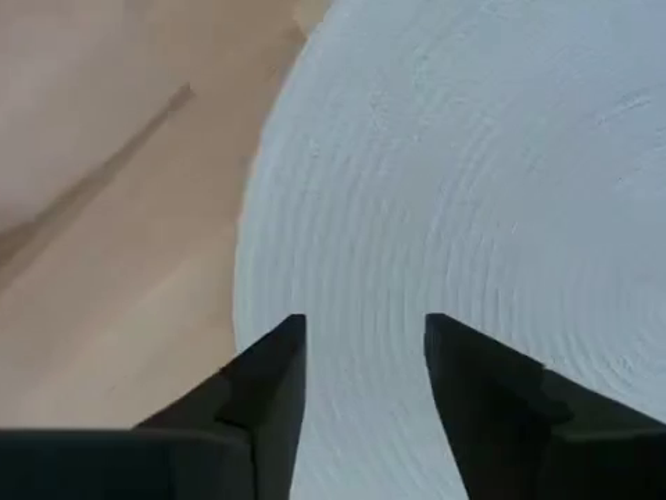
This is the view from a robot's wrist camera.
The distance between the lens and point (x=315, y=309) is 0.18 meters.
Measured from the camera, point (x=486, y=234) is 0.17 meters away.
In camera coordinates, point (x=626, y=281) has a depth of 0.18 meters.
